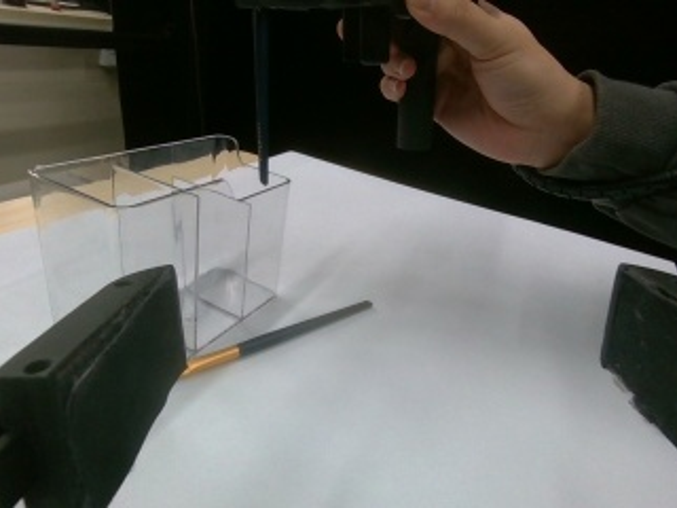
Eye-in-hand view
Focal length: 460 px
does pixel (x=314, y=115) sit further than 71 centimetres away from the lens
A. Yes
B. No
A
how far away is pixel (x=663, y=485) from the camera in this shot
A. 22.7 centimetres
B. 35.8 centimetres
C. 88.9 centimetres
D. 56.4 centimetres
A
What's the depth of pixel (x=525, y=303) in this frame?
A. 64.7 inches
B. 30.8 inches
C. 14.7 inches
C
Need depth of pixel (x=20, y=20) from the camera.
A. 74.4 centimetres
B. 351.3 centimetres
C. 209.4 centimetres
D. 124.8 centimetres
D
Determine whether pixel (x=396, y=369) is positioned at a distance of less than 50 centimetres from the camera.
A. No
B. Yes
B
